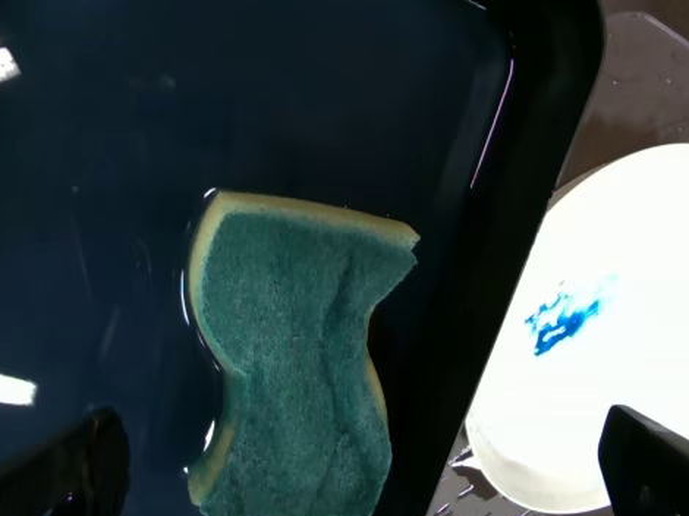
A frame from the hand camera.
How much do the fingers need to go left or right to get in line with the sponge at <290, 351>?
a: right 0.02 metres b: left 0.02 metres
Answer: b
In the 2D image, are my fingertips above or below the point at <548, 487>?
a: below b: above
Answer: b
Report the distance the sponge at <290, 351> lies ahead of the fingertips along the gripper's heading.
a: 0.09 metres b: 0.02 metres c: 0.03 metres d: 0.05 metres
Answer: d
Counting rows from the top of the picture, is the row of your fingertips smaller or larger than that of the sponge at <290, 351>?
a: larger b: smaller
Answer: a
